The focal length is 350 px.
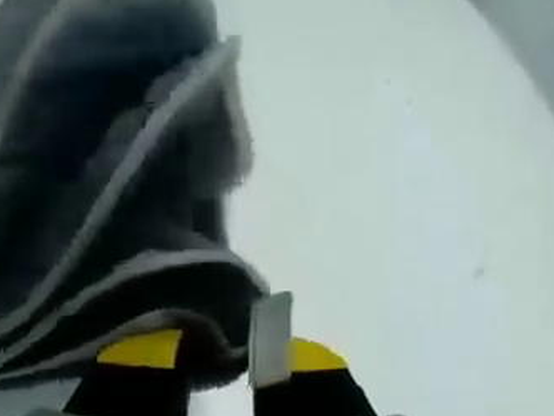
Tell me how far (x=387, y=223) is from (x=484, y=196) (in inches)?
6.47

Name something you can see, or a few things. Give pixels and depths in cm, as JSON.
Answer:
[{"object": "white table", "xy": [391, 139], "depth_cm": 31.4}]

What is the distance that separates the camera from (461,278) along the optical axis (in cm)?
27.8

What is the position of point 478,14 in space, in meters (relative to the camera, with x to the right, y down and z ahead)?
(0.572, -0.487, 0.741)

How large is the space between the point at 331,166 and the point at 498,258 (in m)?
0.21

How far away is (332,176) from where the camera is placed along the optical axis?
10.46 inches

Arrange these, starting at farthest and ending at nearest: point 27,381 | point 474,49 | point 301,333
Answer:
point 474,49, point 301,333, point 27,381

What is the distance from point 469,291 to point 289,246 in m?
0.18

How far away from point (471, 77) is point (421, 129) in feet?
0.79

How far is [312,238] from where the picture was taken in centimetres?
23.6

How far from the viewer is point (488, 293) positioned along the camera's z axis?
286 millimetres

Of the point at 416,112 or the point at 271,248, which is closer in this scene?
the point at 271,248

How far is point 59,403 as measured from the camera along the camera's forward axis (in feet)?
0.44

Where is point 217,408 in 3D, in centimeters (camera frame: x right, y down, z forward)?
(-2.7, 10.9, 16.8)

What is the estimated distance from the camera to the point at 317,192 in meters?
0.25

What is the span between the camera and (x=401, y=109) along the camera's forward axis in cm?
34.4

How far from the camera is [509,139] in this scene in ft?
1.45

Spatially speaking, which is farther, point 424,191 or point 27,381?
point 424,191
